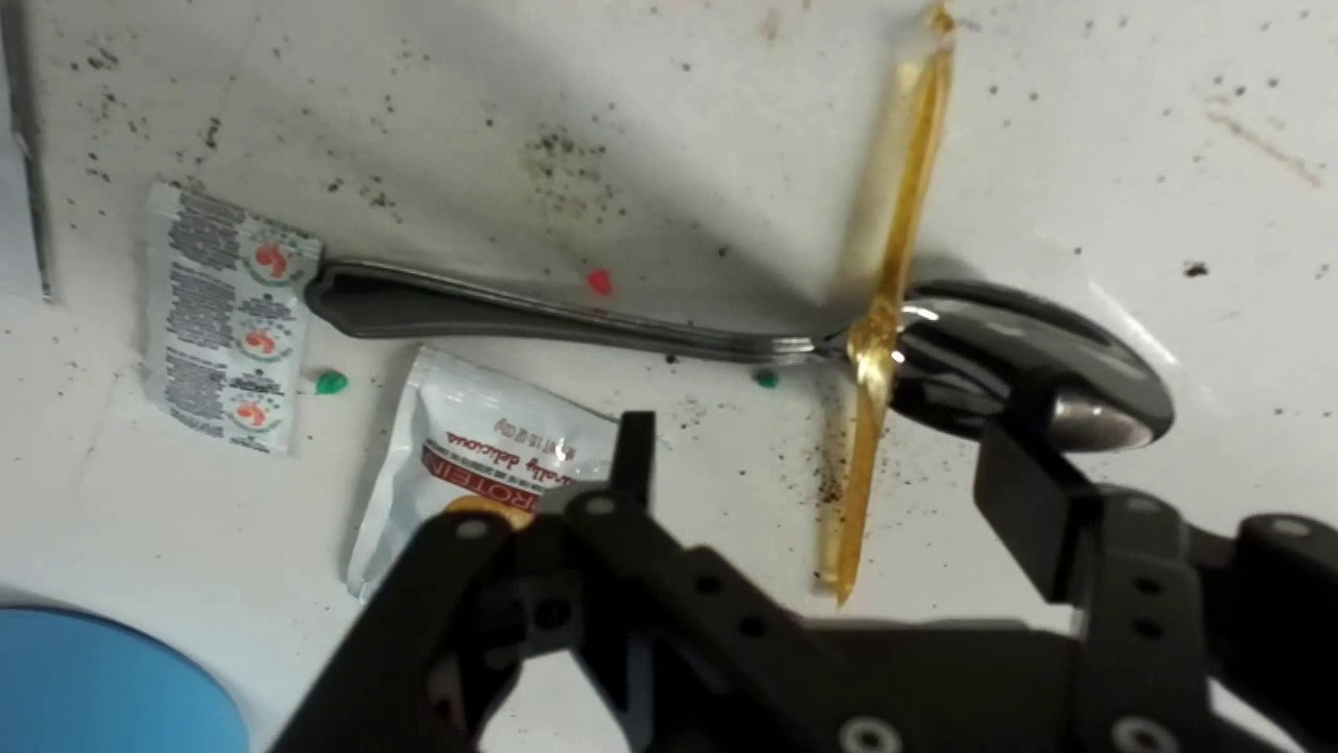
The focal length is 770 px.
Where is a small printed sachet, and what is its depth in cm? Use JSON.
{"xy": [231, 318], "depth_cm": 19.0}
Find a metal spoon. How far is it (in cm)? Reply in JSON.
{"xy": [1046, 344], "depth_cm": 15.7}
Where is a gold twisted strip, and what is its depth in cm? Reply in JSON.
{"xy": [874, 362], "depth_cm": 17.4}
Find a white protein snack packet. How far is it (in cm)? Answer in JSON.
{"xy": [492, 439], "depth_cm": 20.2}
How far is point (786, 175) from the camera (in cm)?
15.9
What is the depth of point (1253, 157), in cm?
14.9
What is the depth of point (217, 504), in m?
0.239
